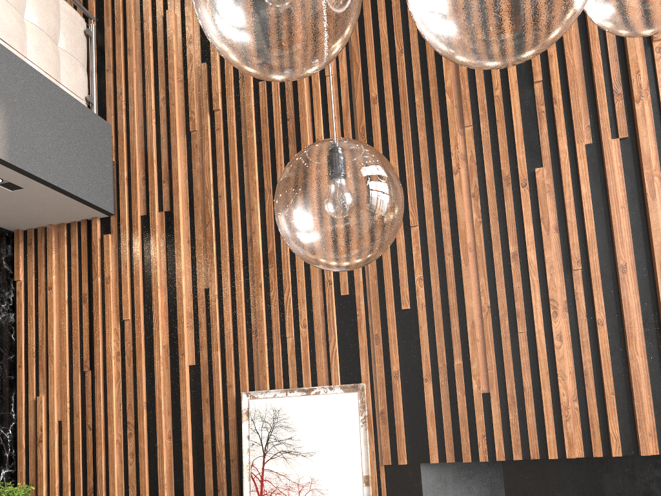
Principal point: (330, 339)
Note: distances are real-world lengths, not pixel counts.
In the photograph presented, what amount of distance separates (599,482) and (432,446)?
104 cm

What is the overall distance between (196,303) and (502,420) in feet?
6.22

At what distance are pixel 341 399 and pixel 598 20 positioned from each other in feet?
7.68

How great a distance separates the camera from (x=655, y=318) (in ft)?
9.22

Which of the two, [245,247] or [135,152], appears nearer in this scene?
[245,247]

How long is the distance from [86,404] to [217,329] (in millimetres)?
1002

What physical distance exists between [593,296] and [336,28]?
2.51 m

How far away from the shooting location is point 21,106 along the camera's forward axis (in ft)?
9.58

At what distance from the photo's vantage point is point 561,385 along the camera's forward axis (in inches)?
113

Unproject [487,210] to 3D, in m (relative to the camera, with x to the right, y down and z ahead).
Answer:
(0.85, -0.70, 3.06)

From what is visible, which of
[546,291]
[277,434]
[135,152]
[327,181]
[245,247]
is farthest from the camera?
[135,152]

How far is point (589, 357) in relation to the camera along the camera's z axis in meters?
2.86

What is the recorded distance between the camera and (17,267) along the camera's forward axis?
3749 millimetres

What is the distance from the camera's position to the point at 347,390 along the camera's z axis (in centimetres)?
312

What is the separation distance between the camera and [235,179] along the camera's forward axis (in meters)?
3.42

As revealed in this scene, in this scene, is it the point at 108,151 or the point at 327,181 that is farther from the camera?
the point at 108,151

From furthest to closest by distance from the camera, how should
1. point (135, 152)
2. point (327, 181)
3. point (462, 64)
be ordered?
point (135, 152) > point (327, 181) > point (462, 64)

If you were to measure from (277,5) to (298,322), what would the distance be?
259 cm

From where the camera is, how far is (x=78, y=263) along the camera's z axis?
3.68 meters

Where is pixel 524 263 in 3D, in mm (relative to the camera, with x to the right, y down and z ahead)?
(1026, -406, 2989)

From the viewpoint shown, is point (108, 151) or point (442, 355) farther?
point (108, 151)

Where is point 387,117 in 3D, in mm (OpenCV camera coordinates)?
(326, -1269, 3221)

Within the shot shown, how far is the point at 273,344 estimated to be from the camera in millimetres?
3280
